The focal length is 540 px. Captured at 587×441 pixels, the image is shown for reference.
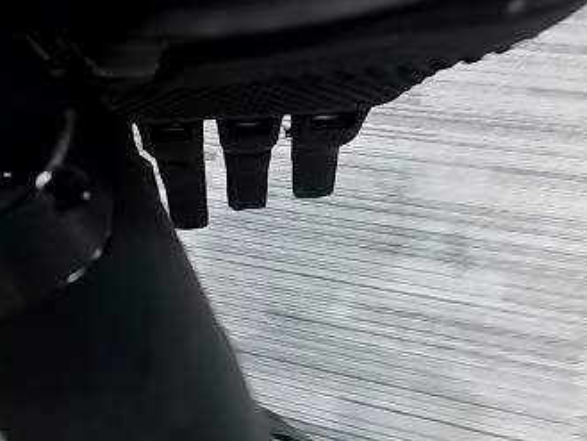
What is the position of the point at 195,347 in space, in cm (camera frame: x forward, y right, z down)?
(7.1, -1.3, 1.7)

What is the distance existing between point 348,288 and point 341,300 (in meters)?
0.015

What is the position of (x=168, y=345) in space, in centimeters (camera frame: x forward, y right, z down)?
(6.6, -1.6, 1.6)

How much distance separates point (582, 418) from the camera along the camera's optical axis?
21.20 inches

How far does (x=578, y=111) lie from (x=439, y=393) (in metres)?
0.314

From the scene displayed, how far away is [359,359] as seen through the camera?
1.812 ft

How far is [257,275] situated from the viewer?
57.2cm

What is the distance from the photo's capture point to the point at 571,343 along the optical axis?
0.558m

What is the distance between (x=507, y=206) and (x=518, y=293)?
0.088 meters

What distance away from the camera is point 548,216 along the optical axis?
1.951 ft

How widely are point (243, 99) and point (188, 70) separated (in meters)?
0.014

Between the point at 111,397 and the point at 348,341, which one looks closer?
the point at 111,397

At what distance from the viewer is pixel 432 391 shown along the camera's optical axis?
1.791 ft

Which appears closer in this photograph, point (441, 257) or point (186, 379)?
point (186, 379)

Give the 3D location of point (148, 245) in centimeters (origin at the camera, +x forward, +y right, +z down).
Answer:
(6.3, -1.7, 0.3)

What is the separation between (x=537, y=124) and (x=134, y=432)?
621 millimetres

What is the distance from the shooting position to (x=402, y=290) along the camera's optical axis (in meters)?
0.574

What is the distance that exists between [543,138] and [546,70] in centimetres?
7.5

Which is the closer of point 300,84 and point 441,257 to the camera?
point 300,84

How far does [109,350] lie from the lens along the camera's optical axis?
6.1cm

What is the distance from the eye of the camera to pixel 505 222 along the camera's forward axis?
1.950 ft
